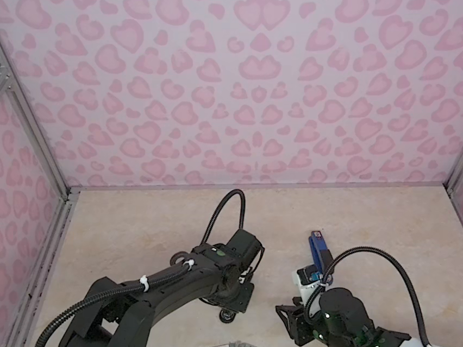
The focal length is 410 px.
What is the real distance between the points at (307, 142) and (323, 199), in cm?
17.7
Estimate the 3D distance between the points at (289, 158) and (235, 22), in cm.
41.4
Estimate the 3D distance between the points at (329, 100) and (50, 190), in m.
0.839
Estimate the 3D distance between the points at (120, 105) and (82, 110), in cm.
10.1
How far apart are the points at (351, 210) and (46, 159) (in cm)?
88.2
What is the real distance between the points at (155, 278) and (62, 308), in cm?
53.3
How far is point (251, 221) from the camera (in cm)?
115.2
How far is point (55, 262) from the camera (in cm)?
107.2
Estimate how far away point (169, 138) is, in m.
1.126
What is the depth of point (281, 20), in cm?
90.2
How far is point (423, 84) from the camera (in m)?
1.021
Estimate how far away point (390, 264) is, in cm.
71.4
